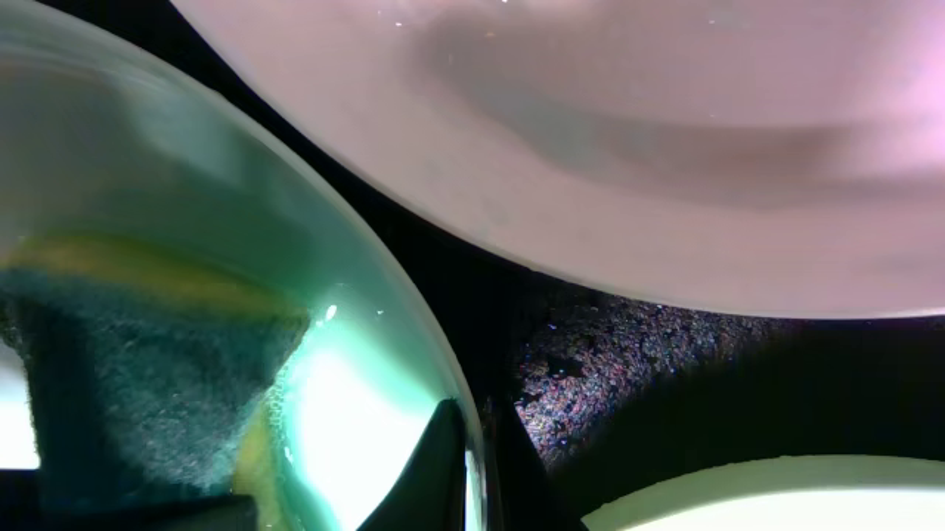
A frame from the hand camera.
**Question:** need to line the fingers up with the sponge at (135, 384), which way, left or right?
A) right
B) left
**Answer:** B)

**Question:** In the gripper frame, how far must I translate up or down so I'm aligned with the sponge at (135, 384)?
**Answer:** 0.7 inches up

